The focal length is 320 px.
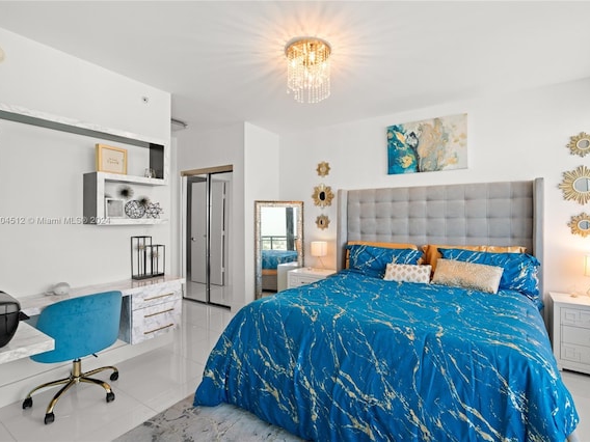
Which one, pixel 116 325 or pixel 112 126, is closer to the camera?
pixel 116 325

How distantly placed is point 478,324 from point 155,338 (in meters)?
3.02

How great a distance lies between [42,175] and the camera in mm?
2595

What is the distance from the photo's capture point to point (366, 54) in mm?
2593

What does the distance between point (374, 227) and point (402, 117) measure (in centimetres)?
142

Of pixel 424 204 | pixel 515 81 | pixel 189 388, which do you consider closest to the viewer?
pixel 189 388

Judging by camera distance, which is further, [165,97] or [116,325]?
[165,97]

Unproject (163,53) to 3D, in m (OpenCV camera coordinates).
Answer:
(-1.06, -1.36, 2.67)

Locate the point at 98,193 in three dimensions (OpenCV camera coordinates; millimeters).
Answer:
(-1599, -225, 2709)

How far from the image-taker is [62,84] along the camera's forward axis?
272cm

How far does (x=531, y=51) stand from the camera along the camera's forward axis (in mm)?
2512

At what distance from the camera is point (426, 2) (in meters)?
1.98

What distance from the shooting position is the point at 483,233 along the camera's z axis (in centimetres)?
338

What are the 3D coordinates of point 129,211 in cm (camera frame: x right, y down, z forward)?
(-151, -9, 302)

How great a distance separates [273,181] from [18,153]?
304cm

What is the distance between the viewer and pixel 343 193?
14.1 feet

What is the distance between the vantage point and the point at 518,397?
1413 millimetres

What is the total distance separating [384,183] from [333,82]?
152 cm

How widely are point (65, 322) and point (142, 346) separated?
1.25 m

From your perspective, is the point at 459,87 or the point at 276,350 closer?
the point at 276,350

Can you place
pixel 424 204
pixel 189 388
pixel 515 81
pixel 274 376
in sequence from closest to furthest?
pixel 274 376, pixel 189 388, pixel 515 81, pixel 424 204

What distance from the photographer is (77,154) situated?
2.81 metres

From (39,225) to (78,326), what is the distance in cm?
93
